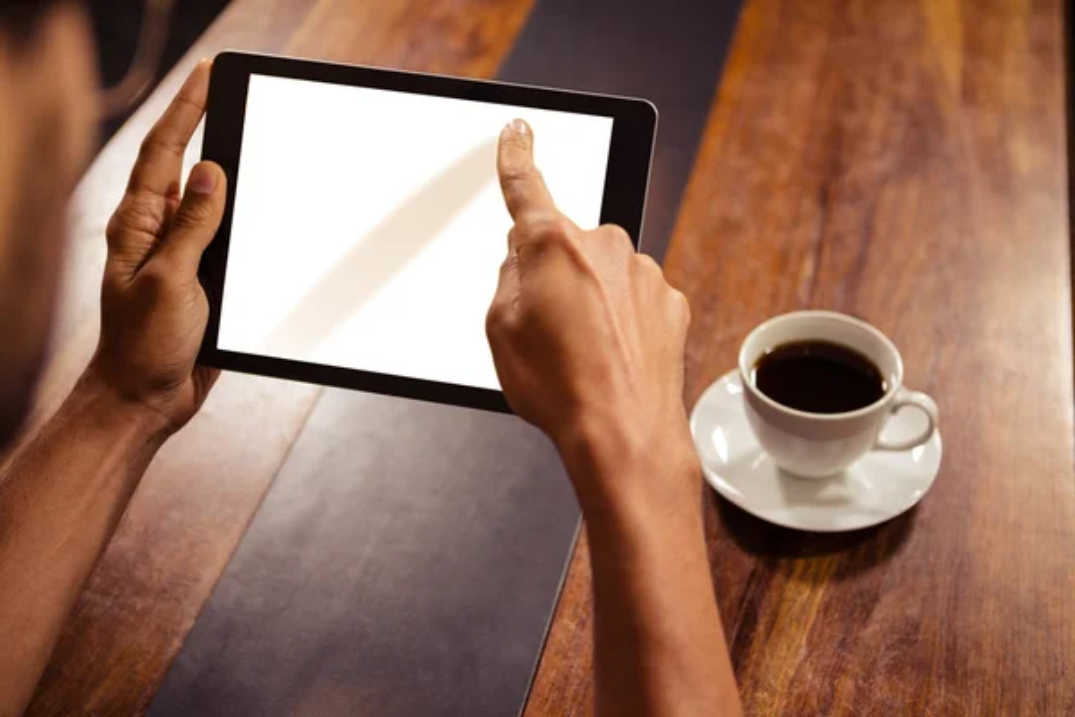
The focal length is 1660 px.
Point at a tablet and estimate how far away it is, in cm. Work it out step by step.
Position in the image: (389, 217)
Endpoints: (199, 275), (654, 131)
Size in pixels = √((654 − 199)² + (275 − 131)²) = 477 px
Actual size ≈ 26.2 cm
Depth = focal length × actual size / size in pixels = 1660 × 26.2 / 477 = 91.2 cm
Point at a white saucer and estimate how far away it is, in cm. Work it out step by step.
Position in the image: (807, 495)
Endpoints: (696, 447), (925, 493)
Size in pixels = √((925 − 696)² + (493 − 447)²) = 234 px
Actual size ≈ 13.4 cm
Depth = focal length × actual size / size in pixels = 1660 × 13.4 / 234 = 95.1 cm
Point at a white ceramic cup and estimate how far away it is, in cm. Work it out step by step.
Position in the image: (828, 431)
Endpoints: (739, 364), (930, 436)
Size in pixels = √((930 − 739)² + (436 − 364)²) = 204 px
Actual size ≈ 11.2 cm
Depth = focal length × actual size / size in pixels = 1660 × 11.2 / 204 = 91.1 cm
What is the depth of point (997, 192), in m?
1.154
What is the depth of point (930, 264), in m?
1.099
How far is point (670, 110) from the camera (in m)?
1.219
